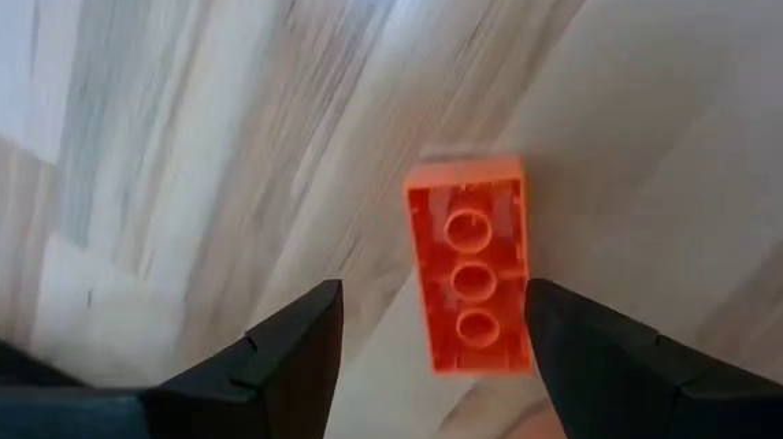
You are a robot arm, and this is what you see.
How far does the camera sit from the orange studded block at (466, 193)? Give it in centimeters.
11.8
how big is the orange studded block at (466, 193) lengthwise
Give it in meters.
0.067
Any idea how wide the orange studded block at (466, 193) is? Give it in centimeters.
3.1
